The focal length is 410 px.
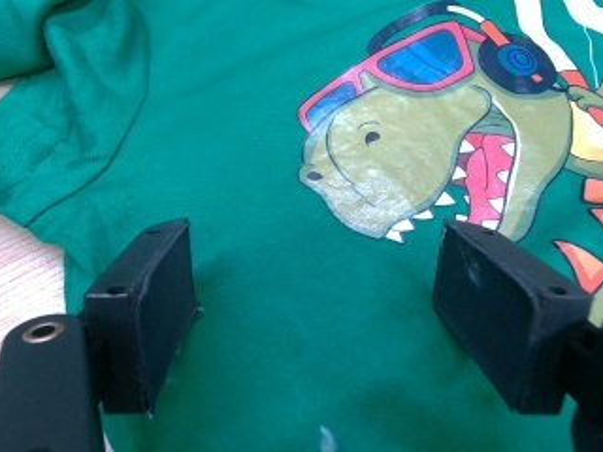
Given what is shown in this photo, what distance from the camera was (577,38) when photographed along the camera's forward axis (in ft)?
0.533

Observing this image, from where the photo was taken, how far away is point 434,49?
15.2cm

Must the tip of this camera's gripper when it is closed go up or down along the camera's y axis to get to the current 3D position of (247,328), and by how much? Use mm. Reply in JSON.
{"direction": "down", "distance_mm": 18}

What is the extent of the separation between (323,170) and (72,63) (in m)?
0.085

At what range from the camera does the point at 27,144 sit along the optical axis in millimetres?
116

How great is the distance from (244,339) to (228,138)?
0.062 meters

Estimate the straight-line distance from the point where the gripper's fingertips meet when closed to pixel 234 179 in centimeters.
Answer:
3.1

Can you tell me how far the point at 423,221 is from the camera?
0.382 ft

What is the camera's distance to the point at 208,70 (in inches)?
5.48

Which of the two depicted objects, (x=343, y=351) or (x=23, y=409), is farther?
(x=343, y=351)

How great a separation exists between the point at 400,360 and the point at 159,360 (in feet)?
0.182

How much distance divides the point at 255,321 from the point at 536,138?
0.349 ft

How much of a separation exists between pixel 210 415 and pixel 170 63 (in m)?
0.113

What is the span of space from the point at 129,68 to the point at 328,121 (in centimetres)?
6.9

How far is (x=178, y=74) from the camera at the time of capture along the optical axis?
0.447ft

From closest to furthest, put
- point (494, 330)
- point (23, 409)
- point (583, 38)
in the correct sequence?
point (23, 409), point (494, 330), point (583, 38)

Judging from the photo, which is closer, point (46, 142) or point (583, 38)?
point (46, 142)

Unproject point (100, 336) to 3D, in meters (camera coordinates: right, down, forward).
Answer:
(-0.032, 0.017, 0.062)

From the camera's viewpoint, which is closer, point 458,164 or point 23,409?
point 23,409

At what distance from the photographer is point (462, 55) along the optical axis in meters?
0.152

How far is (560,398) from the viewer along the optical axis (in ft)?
0.220

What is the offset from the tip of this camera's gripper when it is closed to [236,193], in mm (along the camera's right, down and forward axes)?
(-21, -16, 4)

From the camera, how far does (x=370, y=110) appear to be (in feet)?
0.447

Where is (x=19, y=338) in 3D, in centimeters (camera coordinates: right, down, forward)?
(-4.1, 1.7, 5.7)

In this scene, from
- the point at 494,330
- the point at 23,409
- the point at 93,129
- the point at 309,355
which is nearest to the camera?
the point at 23,409

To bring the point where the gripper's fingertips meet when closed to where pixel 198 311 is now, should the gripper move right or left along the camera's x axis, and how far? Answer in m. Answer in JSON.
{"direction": "left", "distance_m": 0.026}

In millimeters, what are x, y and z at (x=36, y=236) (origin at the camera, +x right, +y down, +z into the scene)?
(-70, 3, 103)
